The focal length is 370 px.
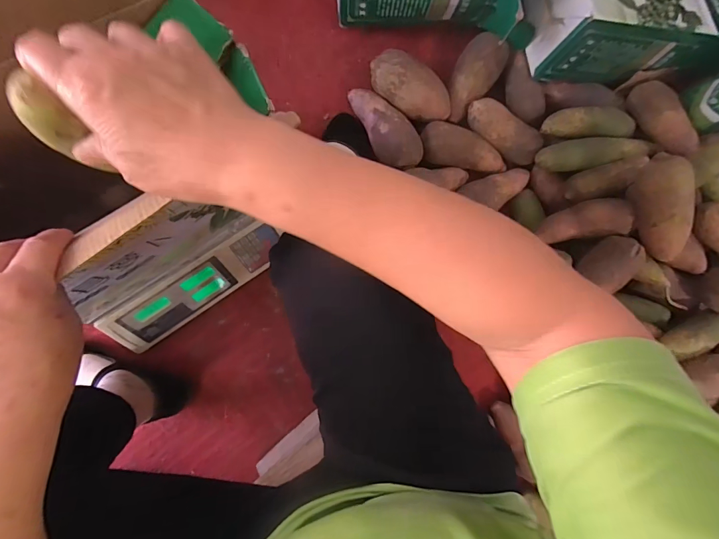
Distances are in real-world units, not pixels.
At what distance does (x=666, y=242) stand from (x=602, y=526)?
0.637 meters

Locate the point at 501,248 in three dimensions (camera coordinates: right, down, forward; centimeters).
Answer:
(7.0, -1.1, 18.4)

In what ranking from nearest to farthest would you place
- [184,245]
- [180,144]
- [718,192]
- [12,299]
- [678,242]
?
[180,144]
[12,299]
[184,245]
[678,242]
[718,192]

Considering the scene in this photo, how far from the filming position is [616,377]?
159 mm

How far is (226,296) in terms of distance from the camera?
0.660 m

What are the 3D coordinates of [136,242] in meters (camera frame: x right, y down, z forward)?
(-0.237, -0.028, 0.392)

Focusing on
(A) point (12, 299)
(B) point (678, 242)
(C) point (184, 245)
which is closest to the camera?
(A) point (12, 299)

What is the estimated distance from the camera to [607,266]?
627 mm

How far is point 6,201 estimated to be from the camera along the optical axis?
0.397 m

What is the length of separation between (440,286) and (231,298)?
1.807 feet

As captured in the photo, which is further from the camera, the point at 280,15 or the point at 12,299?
the point at 280,15

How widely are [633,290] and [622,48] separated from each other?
43.3 centimetres

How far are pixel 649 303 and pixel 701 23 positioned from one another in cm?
48.6

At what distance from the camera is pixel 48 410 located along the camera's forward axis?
218 millimetres

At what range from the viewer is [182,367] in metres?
0.661

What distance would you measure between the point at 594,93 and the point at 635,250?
343 millimetres

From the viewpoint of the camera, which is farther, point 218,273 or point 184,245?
point 218,273

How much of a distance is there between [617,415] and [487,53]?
71.5 cm

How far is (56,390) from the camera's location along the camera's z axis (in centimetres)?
22.2

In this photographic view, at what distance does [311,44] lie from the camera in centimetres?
70.6

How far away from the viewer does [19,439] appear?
0.672ft

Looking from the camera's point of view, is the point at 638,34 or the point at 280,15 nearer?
the point at 638,34

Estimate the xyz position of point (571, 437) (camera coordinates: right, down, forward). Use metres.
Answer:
(0.093, 0.074, 0.163)
